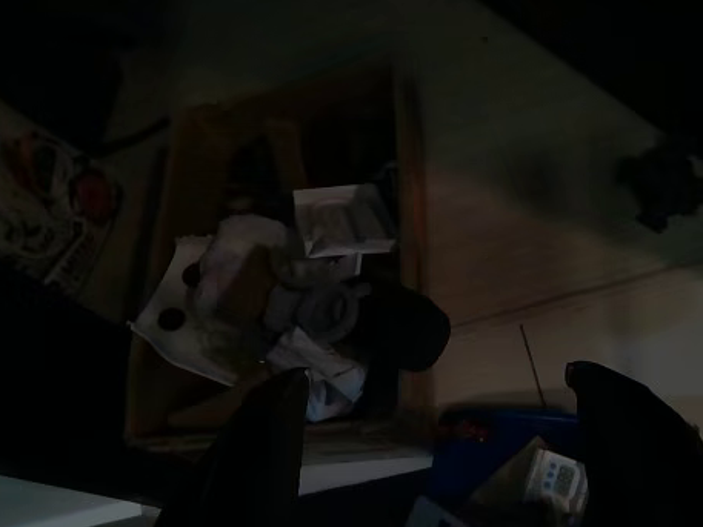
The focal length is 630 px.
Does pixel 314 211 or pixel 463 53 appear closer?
pixel 314 211

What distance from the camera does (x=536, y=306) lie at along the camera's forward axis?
2.332ft

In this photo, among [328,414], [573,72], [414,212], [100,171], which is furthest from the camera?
[100,171]

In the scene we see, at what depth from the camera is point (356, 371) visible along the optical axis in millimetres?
579

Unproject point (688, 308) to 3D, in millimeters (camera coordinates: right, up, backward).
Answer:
(357, -47, -648)

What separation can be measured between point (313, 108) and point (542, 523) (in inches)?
20.61

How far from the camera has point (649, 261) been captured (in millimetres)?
686

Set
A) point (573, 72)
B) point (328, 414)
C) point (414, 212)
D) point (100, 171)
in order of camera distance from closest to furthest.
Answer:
point (328, 414)
point (414, 212)
point (573, 72)
point (100, 171)

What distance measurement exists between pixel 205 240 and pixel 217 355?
0.140 meters

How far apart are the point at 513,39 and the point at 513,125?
0.484ft

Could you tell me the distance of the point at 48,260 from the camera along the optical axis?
2.926 ft

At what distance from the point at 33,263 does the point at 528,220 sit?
26.03 inches

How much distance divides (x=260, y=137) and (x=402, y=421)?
1.453 feet

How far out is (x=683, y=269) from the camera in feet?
2.193

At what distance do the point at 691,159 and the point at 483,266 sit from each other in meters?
0.270

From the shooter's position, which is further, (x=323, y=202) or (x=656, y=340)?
(x=323, y=202)

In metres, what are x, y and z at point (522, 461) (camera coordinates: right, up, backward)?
(0.170, -0.198, -0.616)

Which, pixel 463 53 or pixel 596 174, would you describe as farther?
pixel 463 53

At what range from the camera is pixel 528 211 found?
770 mm

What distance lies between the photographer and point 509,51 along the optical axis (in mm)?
883

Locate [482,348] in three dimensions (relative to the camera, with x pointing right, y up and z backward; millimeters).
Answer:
(148, -97, -710)

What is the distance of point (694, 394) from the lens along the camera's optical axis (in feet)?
1.993

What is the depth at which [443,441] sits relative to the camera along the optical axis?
26.13 inches
